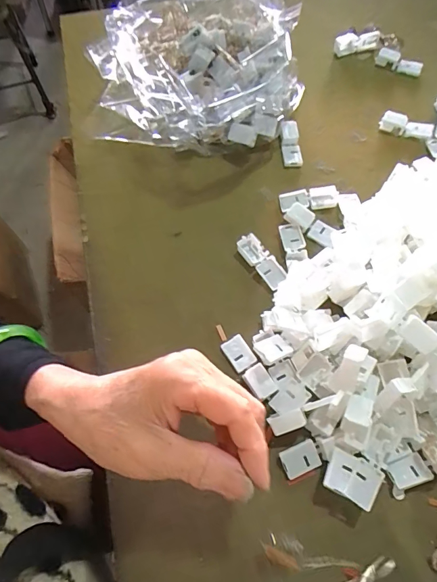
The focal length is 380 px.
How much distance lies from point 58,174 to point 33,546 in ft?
2.863

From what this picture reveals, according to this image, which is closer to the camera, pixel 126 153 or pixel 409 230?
pixel 409 230

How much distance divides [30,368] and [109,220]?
173 millimetres

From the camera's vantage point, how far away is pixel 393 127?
1.384 ft

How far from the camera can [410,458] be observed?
286 mm

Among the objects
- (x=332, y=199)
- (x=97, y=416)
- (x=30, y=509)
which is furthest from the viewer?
(x=332, y=199)

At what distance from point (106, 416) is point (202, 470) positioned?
6.0 centimetres

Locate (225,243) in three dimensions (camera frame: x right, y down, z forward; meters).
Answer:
(0.007, -0.046, 0.368)

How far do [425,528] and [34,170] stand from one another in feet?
4.608

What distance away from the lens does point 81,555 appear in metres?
0.309

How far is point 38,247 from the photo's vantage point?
124.3cm

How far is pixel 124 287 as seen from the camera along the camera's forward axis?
35.0cm

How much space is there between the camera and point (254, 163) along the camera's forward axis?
40.6cm

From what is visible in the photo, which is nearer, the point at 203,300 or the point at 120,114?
the point at 203,300

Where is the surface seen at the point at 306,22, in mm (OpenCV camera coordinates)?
(119, -364, 507)

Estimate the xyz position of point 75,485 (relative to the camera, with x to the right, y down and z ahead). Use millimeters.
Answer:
(-122, 166, 334)

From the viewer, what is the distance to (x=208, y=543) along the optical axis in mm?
268

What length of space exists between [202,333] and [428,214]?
21.4 centimetres

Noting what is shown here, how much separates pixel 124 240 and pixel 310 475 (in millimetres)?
255

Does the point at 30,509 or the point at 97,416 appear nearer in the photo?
the point at 97,416

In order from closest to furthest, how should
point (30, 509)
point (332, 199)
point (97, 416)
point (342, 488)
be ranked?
point (97, 416)
point (342, 488)
point (30, 509)
point (332, 199)

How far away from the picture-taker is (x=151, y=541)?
0.879 ft

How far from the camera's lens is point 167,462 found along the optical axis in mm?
205
